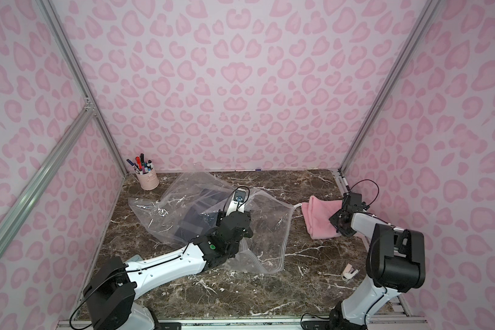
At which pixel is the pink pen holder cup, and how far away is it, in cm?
(150, 180), 110.4 cm
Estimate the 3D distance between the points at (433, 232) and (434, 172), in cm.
19.9
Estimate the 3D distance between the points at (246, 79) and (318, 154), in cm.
55.9
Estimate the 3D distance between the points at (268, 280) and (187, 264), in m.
0.463
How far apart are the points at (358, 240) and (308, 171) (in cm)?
43.6
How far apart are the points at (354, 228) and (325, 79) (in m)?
0.601
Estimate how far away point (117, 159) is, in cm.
117.6
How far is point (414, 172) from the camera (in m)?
0.827
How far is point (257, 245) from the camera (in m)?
0.959
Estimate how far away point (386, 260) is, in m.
0.500
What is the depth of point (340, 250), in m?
0.941
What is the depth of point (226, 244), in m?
0.578
